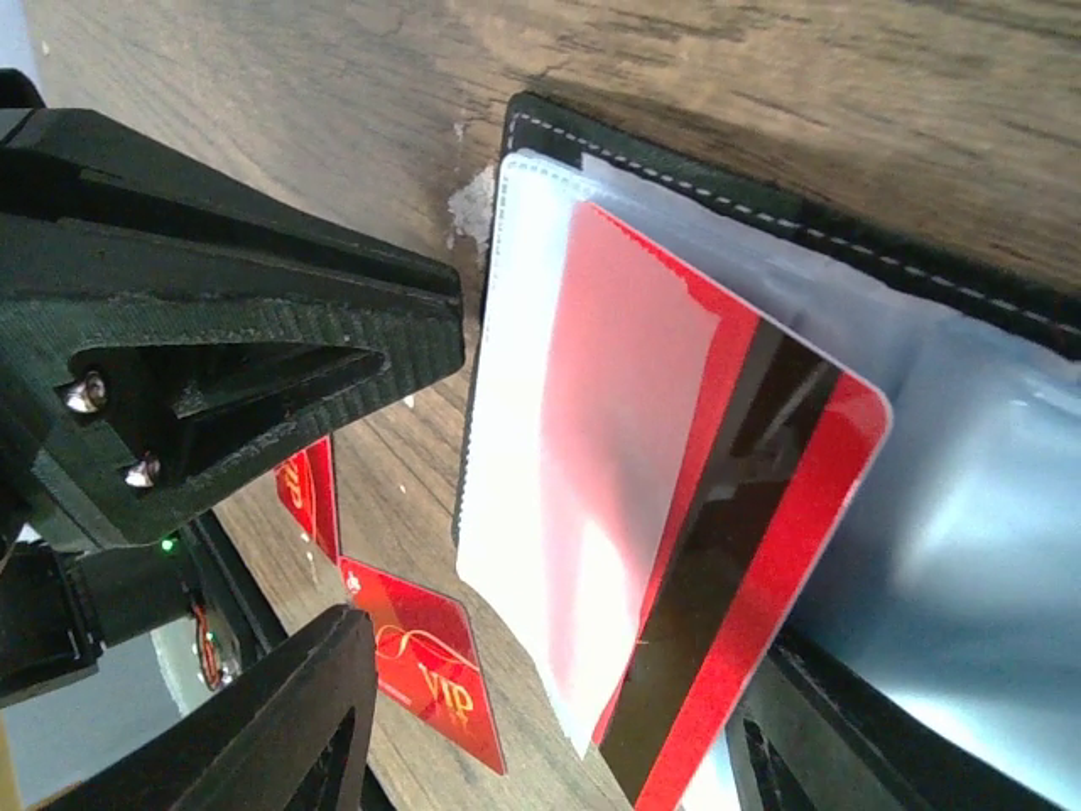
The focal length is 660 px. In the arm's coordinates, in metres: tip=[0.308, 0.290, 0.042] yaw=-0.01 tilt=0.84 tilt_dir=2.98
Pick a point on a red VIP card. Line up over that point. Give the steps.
Red VIP card: at (426, 654)
Spot straight below the gripper: (613, 604)
Offset right in the image ≈ -0.091 m
Offset up in the image ≈ -0.076 m
Image right, in the arm's axes = (cos(yaw), sin(yaw)) = (cos(-0.01), sin(-0.01)) = (1.000, -0.010)
Image up, in the arm's axes = (-sin(yaw), cos(yaw)) = (0.010, 1.000)
Move = offset right · image right + offset up · image up = -0.091 · (1.000, -0.010) + (-0.076) · (0.010, 1.000) = (-0.092, -0.075) m
Target = tip + move = (0.308, 0.290) + (-0.092, -0.075) = (0.216, 0.215) m
Distance to move = √((-0.092)² + (-0.075)²) = 0.119 m
Lined up before the move (within 0.02 m)? 0.119 ≥ 0.02, so no
